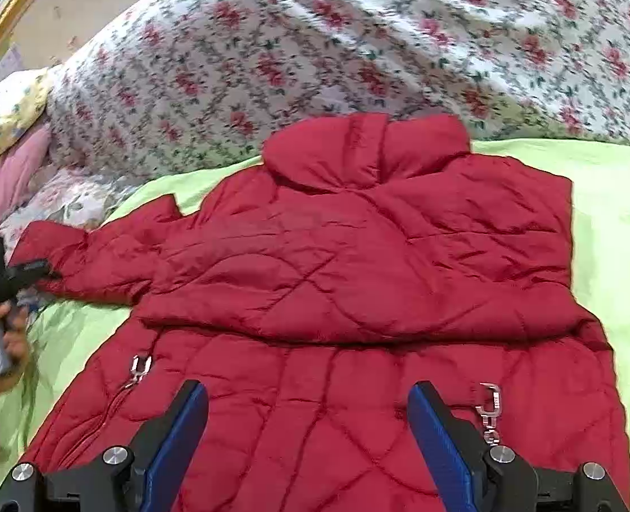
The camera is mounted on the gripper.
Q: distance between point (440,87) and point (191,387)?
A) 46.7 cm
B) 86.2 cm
A) 46.7 cm
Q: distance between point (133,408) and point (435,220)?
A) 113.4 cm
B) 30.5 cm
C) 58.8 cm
B) 30.5 cm
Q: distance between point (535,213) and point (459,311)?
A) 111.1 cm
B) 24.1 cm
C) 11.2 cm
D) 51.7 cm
C) 11.2 cm
